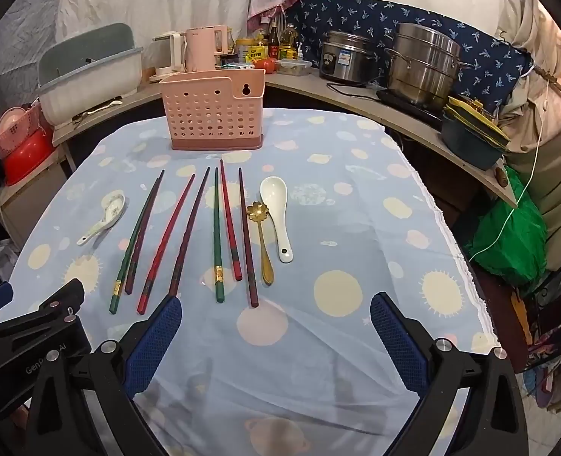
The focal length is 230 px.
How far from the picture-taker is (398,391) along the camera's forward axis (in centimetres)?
15.5

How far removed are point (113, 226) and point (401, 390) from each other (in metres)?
0.40

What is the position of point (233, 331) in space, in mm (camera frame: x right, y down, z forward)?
(-43, 96, 200)

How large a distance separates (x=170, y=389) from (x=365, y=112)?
0.78 metres

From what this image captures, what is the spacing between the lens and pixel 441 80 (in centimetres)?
55.7

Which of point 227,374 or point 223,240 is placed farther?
point 223,240

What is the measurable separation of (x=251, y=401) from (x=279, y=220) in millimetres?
214

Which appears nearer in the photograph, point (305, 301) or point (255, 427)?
point (255, 427)

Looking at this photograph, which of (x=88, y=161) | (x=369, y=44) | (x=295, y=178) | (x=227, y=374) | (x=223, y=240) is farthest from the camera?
(x=369, y=44)

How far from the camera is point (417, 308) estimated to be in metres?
0.21

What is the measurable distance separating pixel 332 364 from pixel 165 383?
0.496 ft

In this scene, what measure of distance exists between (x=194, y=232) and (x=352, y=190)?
236 mm

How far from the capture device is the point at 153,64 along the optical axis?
2.539ft

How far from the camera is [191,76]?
0.36 m

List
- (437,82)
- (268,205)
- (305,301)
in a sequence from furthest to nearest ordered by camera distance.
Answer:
(437,82)
(268,205)
(305,301)

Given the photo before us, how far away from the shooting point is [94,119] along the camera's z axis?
1.536 feet

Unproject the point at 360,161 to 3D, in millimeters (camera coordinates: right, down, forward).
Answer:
(149, -124, 407)

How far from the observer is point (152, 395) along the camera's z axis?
144mm

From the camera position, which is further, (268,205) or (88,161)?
(88,161)

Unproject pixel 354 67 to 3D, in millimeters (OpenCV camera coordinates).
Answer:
(336, -722, 834)

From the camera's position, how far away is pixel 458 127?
462mm

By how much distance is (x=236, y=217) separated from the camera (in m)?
0.30

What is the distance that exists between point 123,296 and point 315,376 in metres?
0.21
